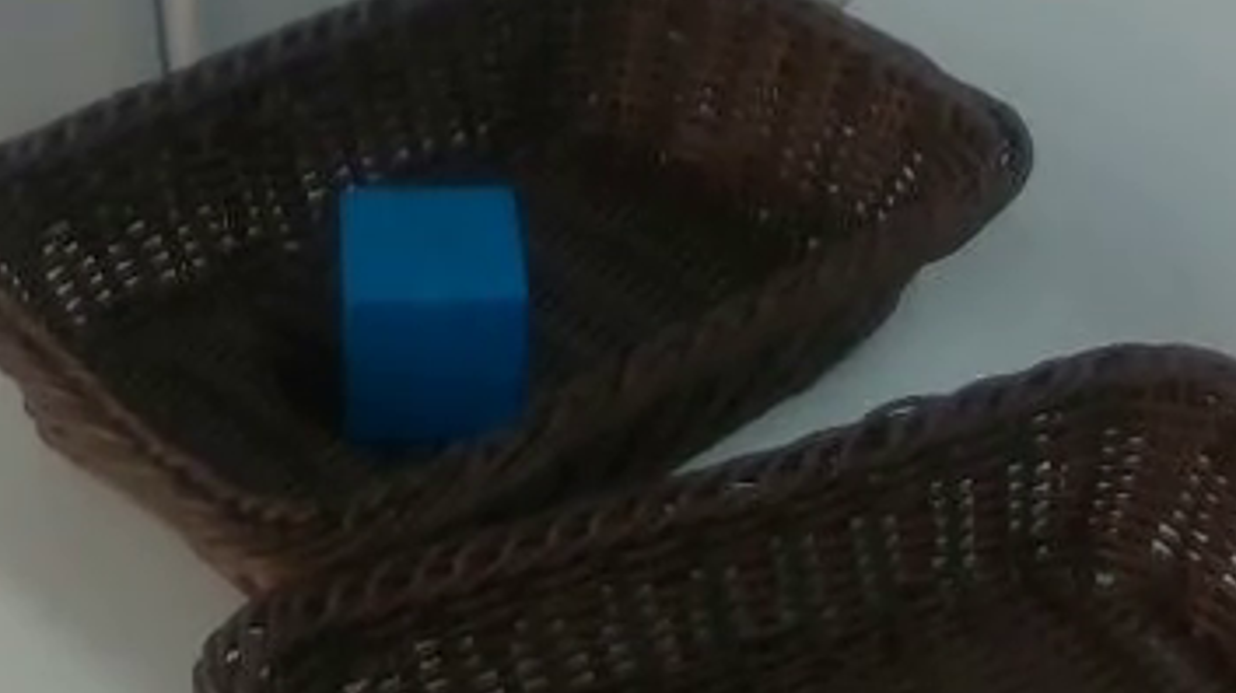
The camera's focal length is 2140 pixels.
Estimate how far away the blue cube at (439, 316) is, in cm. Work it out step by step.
Actual span ≈ 4.9 cm
Edge pixels: (341, 316), (526, 316)
Span in the image = 526 - 341 = 185 px
Depth = focal length · actual span / span in the image = 2140 · 4.9 / 185 = 56.7 cm
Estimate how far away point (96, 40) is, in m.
0.68
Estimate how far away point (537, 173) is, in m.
0.70
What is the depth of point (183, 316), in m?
0.64
